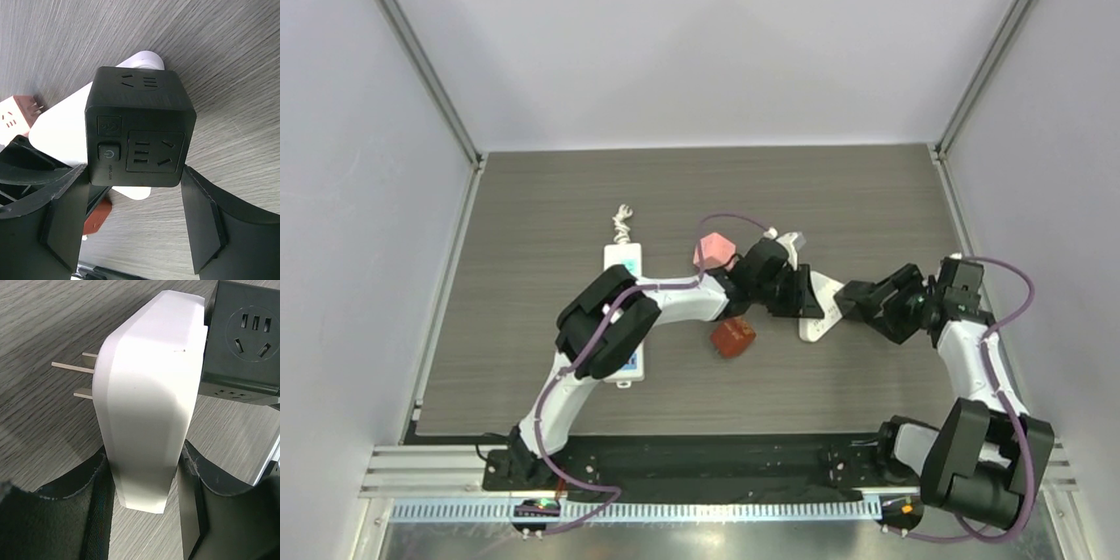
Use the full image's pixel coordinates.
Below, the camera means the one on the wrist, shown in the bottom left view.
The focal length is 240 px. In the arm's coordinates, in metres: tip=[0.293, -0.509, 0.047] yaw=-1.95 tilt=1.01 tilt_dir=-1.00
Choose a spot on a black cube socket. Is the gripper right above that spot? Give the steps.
Black cube socket: pixel (252, 337)
Where the gripper would land: (118, 435)
Offset right in the image ≈ 0.027 m
Offset up in the image ≈ 0.060 m
Image right, in the arm's axes = (cos(yaw), sin(yaw)) = (cos(-1.95), sin(-1.95)) = (-0.370, -0.929)
Image up, in the arm's axes = (-sin(yaw), cos(yaw)) = (0.929, -0.370)
Move = offset right × image right + offset up × image up = 0.027 × (-0.370, -0.929) + 0.060 × (0.929, -0.370) = (0.046, -0.047) m
Goal = tip + move = (0.293, -0.509) + (0.046, -0.047) = (0.339, -0.556) m
Length of the move = √(0.046² + (-0.047)²) = 0.066 m
Lined up (within 0.02 m)? 0.066 ≥ 0.02, so no
